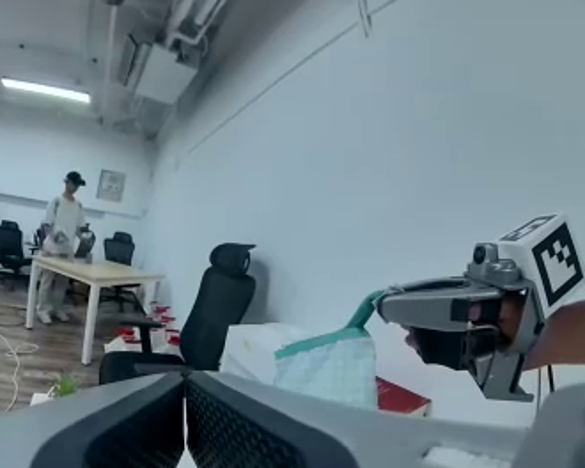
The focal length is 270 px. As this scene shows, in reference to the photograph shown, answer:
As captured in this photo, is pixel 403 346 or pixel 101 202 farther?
pixel 101 202

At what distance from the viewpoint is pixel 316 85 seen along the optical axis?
1299mm

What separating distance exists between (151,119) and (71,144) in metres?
1.55

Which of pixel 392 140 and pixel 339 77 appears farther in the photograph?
pixel 339 77

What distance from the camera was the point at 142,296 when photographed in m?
3.55

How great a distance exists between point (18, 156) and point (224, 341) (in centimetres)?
491.7

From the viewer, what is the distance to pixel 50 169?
3278 mm

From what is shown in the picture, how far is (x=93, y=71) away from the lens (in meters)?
2.77

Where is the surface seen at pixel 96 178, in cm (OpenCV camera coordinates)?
(-336.0, -105.2, 383.5)

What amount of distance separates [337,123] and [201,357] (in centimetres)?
123.6

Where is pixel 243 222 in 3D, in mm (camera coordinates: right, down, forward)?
(-290, -71, 1642)

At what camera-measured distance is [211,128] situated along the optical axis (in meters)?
2.32

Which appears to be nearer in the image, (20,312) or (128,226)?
(20,312)

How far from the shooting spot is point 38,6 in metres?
1.51

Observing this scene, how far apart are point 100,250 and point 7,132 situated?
2818 millimetres

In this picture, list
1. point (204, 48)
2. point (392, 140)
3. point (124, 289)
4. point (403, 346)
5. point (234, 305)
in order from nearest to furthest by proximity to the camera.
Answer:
point (403, 346) → point (392, 140) → point (234, 305) → point (204, 48) → point (124, 289)

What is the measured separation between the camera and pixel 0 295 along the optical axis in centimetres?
208.4

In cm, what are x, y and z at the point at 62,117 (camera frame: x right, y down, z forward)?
(-383.5, -218.4, 335.0)

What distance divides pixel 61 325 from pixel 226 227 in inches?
88.36

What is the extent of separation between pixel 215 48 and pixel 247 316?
2.70m

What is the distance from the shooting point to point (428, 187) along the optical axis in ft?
2.78

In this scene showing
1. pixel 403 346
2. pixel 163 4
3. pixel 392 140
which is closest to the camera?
pixel 403 346

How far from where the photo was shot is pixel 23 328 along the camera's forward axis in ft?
5.42
